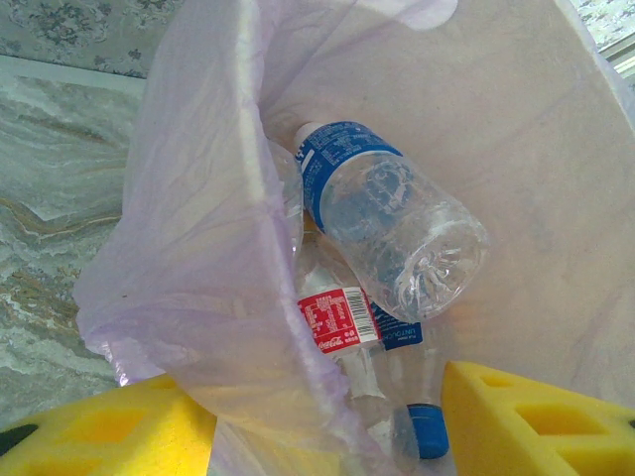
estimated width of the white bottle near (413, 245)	5.5 cm
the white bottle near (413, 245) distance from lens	16.5 cm
